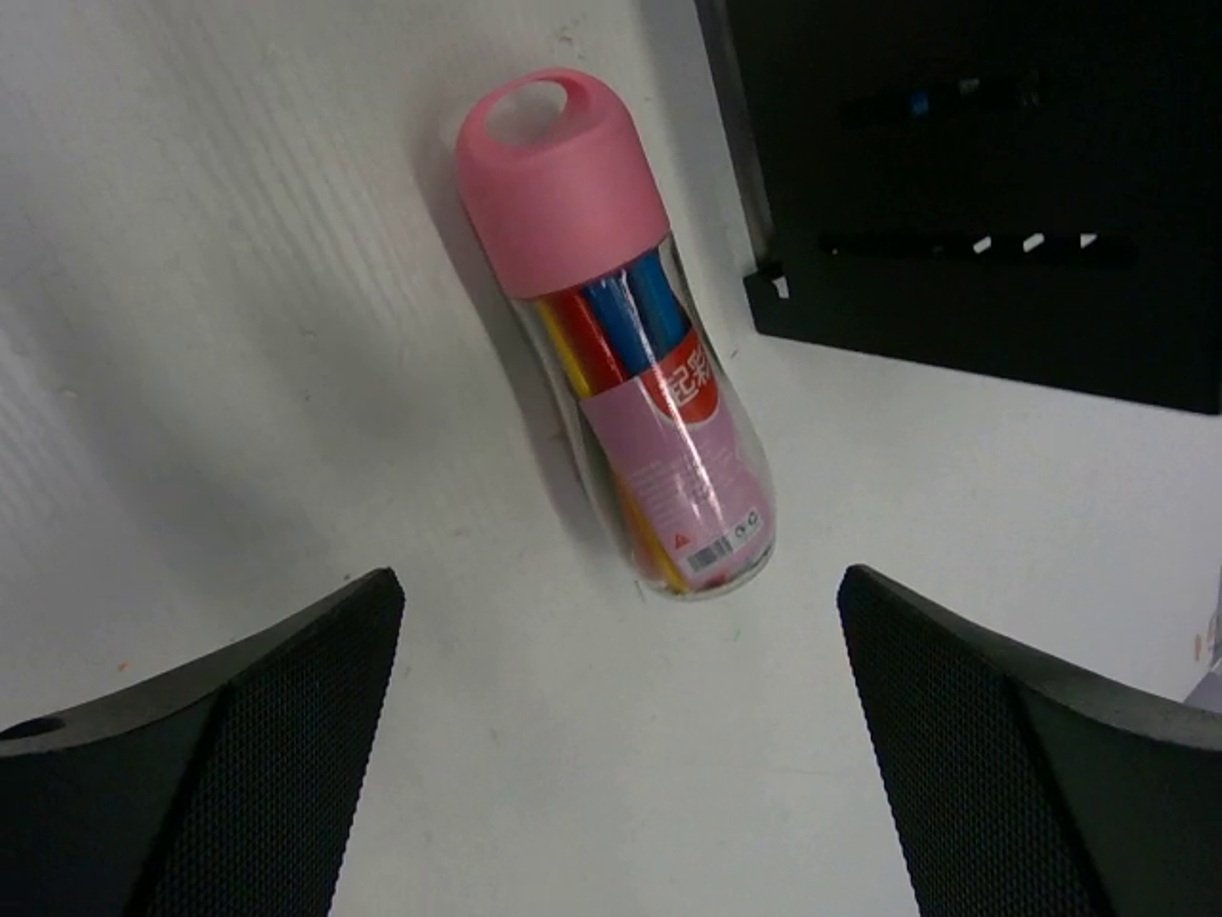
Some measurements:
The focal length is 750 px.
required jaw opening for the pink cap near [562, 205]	40 mm
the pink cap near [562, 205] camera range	158 mm
